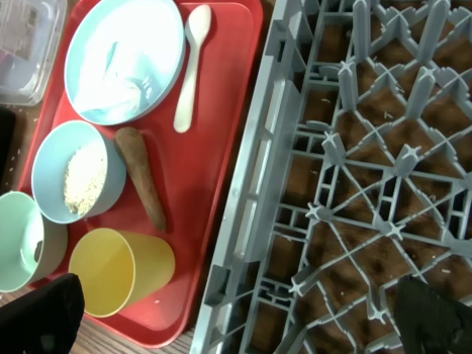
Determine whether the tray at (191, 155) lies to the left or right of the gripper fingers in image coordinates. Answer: left
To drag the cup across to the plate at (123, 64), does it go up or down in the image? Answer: up
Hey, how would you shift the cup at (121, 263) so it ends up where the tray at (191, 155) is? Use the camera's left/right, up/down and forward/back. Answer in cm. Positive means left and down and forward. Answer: [-7.2, -11.6, +2.0]
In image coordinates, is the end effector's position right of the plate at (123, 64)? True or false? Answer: true
